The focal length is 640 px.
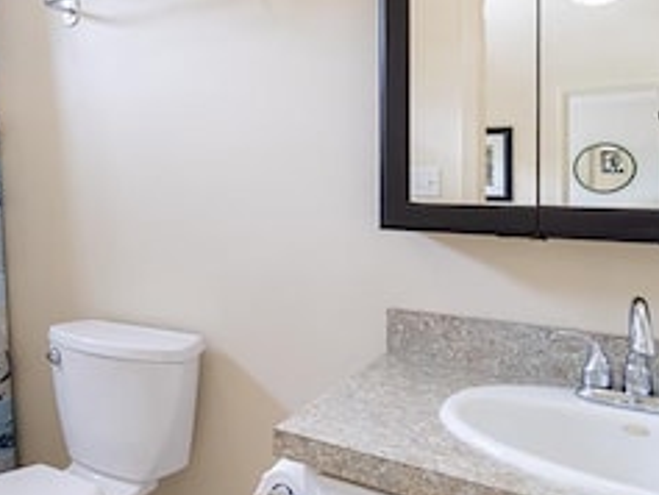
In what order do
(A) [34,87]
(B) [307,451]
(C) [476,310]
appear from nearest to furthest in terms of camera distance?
(B) [307,451] < (C) [476,310] < (A) [34,87]

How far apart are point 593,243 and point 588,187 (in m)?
0.11

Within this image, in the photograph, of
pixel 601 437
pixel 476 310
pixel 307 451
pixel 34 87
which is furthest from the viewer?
pixel 34 87

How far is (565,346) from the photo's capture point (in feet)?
4.46

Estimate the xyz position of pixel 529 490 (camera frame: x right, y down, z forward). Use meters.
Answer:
(0.21, 0.28, 0.89)

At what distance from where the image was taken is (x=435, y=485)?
3.02 feet

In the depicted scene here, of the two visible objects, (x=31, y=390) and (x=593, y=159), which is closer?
(x=593, y=159)

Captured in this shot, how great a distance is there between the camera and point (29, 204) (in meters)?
1.85

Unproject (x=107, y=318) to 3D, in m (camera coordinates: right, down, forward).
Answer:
(-0.65, 0.20, 1.76)

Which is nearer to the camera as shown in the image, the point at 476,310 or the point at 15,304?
the point at 476,310

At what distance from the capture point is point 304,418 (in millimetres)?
1055

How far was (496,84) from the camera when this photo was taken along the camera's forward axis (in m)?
1.36

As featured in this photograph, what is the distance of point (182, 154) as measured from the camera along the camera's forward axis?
1.64m

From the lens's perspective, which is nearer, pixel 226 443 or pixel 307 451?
pixel 307 451

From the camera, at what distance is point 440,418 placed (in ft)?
3.61

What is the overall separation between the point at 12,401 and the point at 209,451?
0.72 m

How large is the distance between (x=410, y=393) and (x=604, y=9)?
29.7 inches

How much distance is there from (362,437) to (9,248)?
4.62 feet

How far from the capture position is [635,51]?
1286 millimetres

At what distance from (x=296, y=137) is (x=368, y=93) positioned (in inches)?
7.4

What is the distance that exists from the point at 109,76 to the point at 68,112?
0.19 m

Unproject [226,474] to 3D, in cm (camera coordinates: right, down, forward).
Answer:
(-29, 57, 168)

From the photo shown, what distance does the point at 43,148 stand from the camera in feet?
5.93
